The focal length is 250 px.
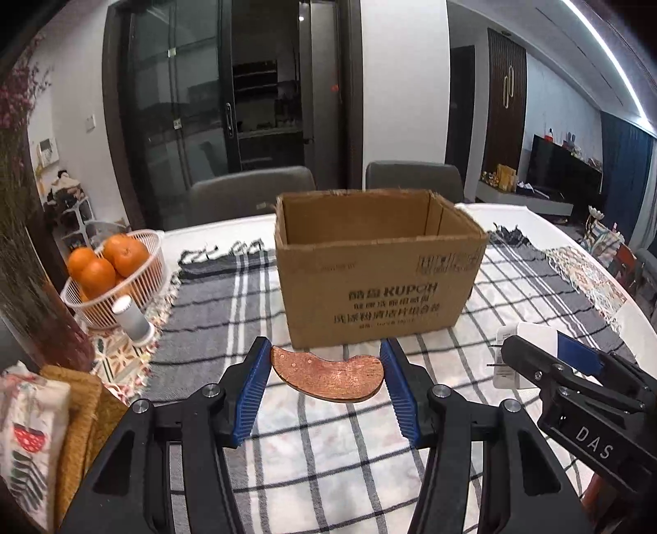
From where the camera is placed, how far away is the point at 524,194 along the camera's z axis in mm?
2063

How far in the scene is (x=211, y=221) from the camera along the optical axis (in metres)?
0.645

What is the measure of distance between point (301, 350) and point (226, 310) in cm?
14.3

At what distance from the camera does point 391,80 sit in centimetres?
107.8

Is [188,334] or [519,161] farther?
[519,161]

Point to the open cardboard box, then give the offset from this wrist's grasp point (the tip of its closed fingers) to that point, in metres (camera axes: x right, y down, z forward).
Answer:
(378, 271), offset (0.052, -0.042, 0.113)

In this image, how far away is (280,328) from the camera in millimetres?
341

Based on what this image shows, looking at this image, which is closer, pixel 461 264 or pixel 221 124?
pixel 461 264

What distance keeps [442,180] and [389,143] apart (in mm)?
761

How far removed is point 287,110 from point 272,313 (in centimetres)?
347.0

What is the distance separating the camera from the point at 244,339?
32.6 cm

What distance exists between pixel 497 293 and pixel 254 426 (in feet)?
1.418

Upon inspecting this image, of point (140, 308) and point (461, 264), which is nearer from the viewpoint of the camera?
point (461, 264)

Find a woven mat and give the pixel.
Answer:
(78, 415)

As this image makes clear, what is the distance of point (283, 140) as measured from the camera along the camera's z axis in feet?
9.476

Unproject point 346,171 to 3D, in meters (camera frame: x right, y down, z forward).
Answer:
(0.133, -0.692, 1.520)

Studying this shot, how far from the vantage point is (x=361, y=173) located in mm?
1429

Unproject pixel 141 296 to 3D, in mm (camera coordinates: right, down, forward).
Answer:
(-324, 30, 358)

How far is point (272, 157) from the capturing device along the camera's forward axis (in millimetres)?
2996

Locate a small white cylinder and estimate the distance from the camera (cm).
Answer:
(132, 318), 28.5 cm
